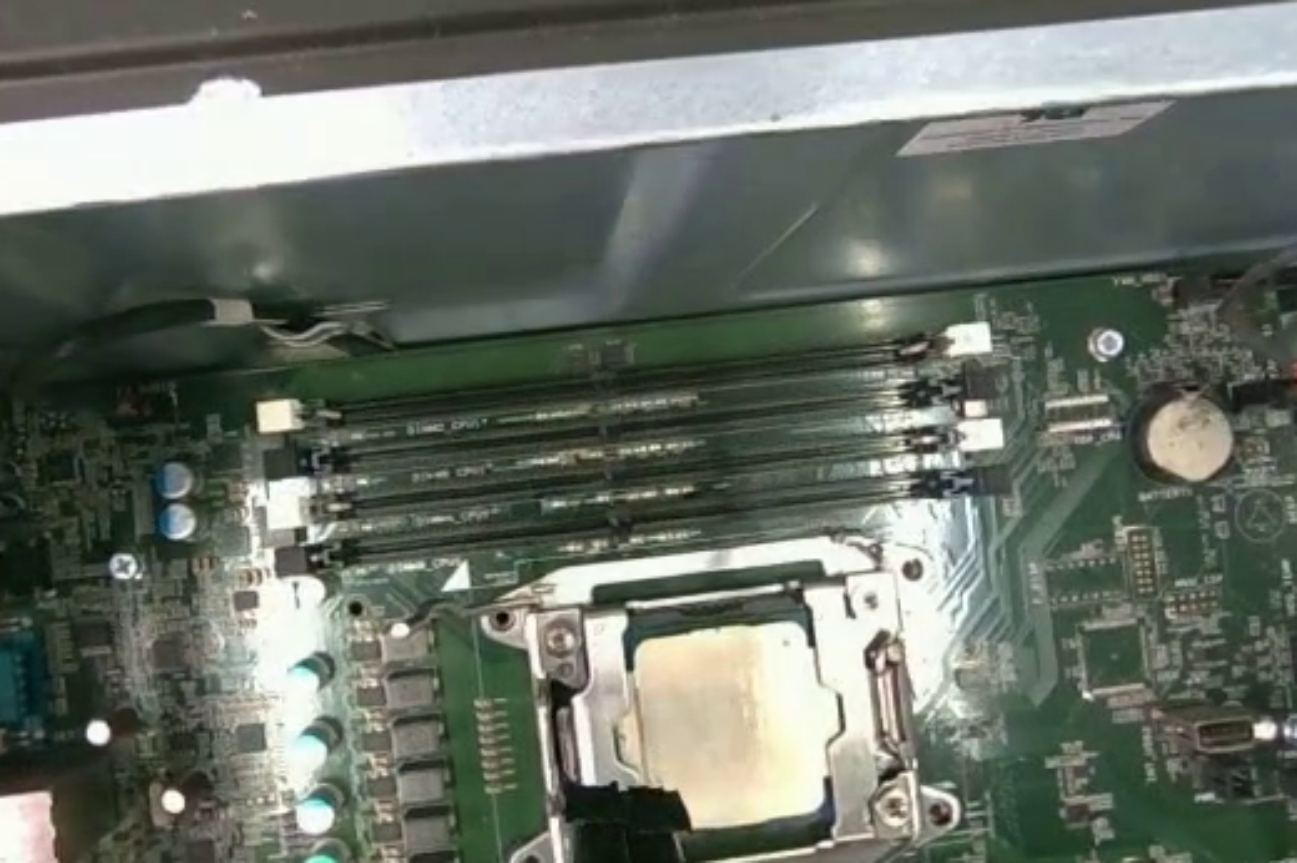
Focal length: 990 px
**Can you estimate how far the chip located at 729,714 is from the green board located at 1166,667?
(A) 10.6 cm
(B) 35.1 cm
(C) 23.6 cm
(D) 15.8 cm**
(A) 10.6 cm

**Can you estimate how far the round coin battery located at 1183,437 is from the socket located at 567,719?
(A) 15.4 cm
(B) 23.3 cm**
(A) 15.4 cm

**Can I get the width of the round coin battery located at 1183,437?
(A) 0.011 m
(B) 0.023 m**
(B) 0.023 m

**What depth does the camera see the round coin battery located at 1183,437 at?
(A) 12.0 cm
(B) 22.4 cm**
(B) 22.4 cm

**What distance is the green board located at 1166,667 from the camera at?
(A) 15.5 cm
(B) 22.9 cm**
(B) 22.9 cm

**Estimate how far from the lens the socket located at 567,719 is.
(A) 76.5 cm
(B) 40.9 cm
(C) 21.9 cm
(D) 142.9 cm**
(C) 21.9 cm

